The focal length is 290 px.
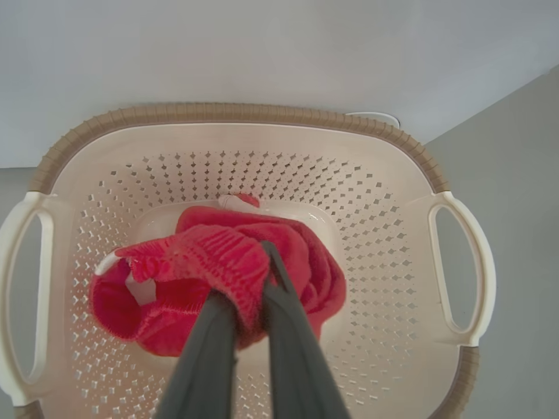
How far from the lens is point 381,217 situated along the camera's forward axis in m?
0.234

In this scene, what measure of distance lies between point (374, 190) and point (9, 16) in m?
0.250

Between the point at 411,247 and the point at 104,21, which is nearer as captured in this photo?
the point at 104,21

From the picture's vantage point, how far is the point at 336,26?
0.177 meters

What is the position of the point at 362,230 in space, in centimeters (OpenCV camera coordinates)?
(6.9, 1.8, 24.7)

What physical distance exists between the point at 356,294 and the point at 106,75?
0.248 metres

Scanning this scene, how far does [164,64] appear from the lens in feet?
0.589

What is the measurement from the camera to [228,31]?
0.165 meters

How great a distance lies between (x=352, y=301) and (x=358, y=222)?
2.69 inches

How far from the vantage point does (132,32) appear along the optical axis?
15.2 cm

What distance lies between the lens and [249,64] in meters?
0.196

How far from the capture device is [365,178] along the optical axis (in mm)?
242

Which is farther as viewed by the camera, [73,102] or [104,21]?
[73,102]

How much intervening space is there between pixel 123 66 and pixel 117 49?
1.4cm

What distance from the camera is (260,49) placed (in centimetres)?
18.4

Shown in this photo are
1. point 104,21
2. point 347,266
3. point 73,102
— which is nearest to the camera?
point 104,21

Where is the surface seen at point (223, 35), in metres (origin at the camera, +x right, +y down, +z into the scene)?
(-0.033, -0.102, 0.168)

